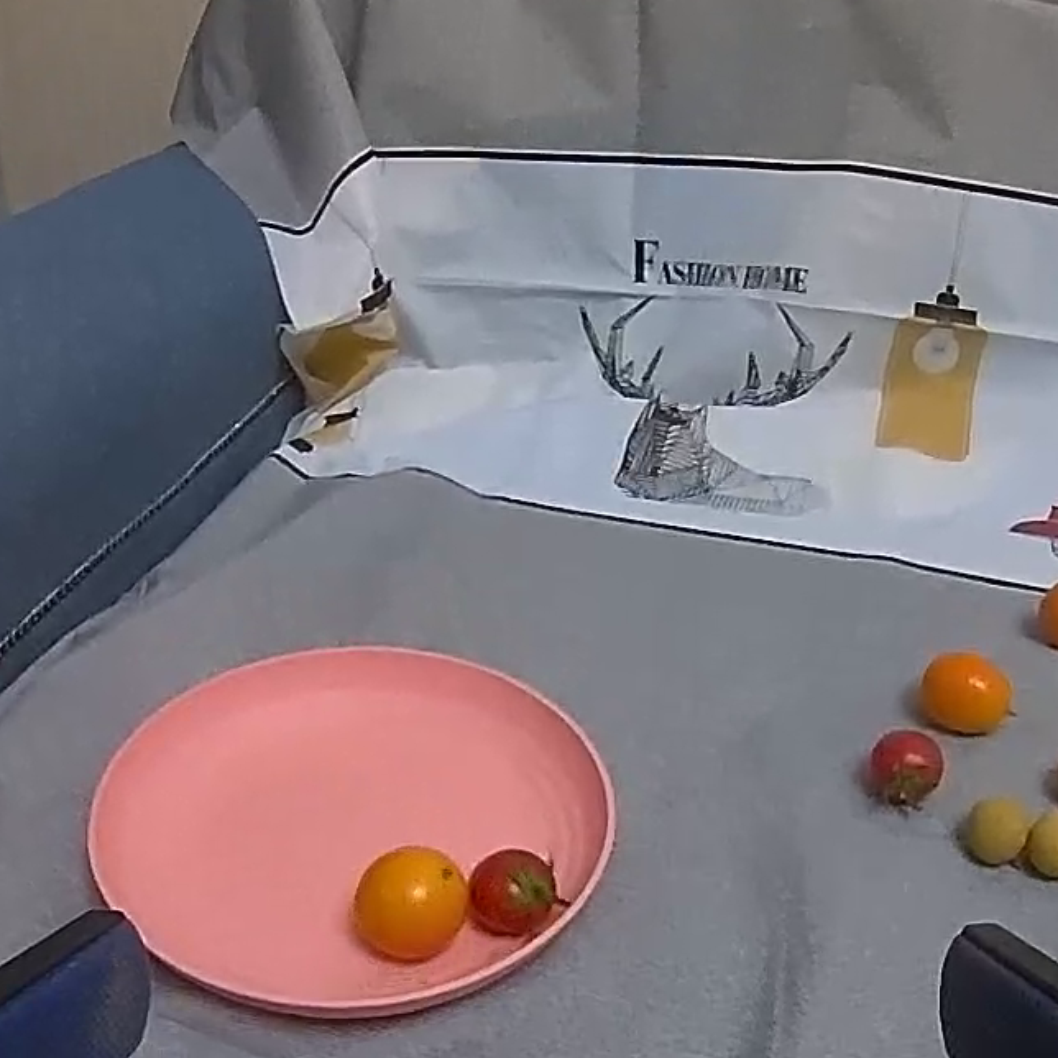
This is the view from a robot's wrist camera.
From the camera's view, relative to the pink plate at (x=243, y=810), the red tomato at (x=508, y=891) is on the right.
The horizontal direction the pink plate at (x=243, y=810) must move in the image to reach the orange fruit at (x=408, y=906) is right.
